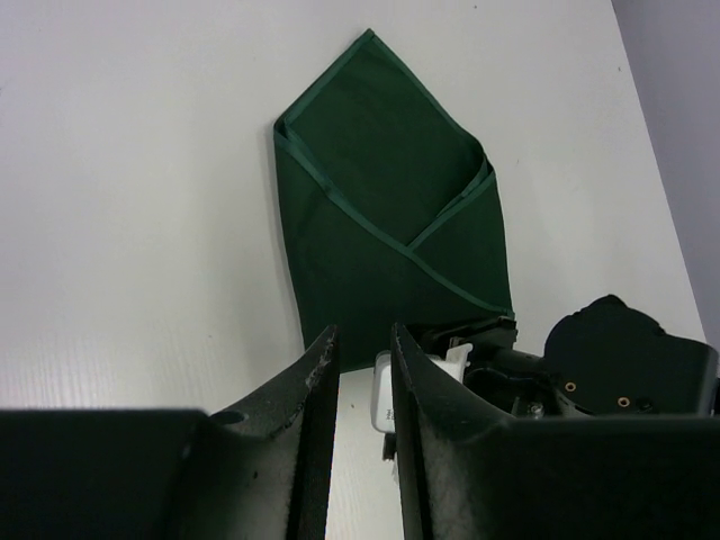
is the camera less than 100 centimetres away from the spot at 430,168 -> yes
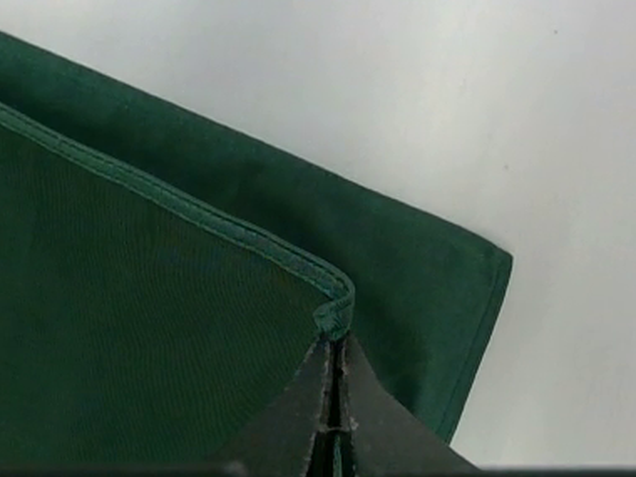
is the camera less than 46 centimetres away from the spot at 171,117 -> yes
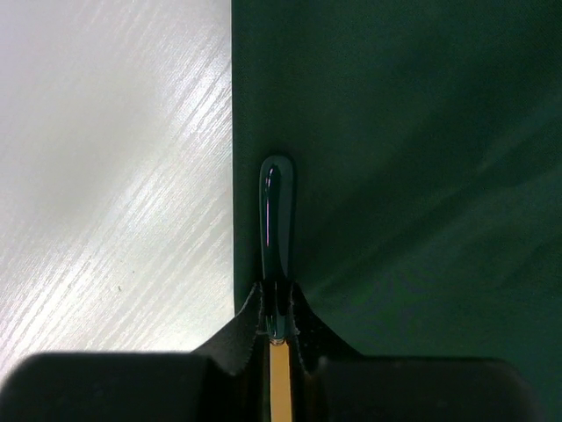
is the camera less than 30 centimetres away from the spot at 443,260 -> yes
